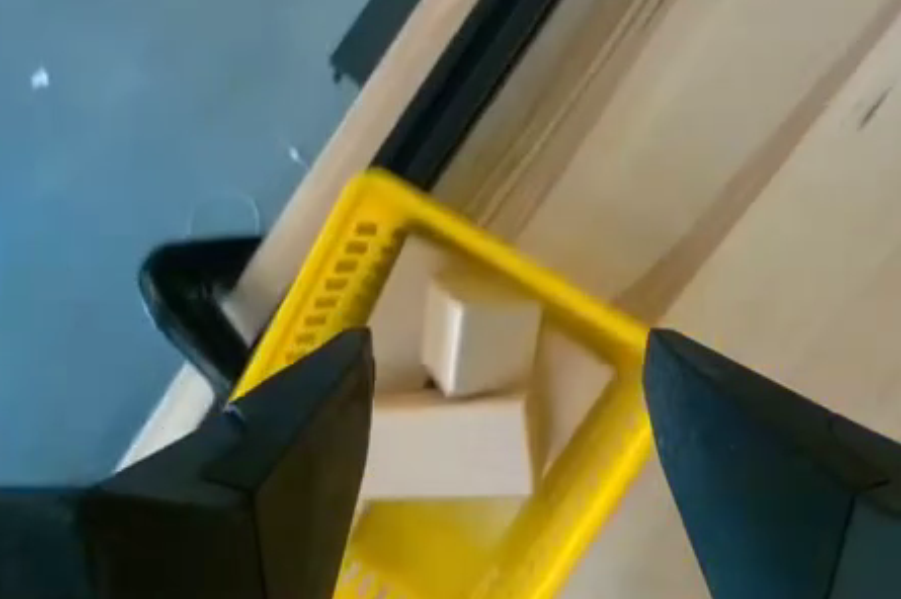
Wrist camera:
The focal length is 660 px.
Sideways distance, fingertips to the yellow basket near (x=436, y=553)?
Close to 2.0 cm left.

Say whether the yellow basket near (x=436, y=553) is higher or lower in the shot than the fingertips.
The yellow basket near (x=436, y=553) is lower in the shot.

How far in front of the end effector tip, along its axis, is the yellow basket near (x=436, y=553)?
Still 10.0 cm.

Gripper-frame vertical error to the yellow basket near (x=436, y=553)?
Move the gripper 14.0 cm down.

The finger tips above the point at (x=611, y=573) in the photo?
Yes.

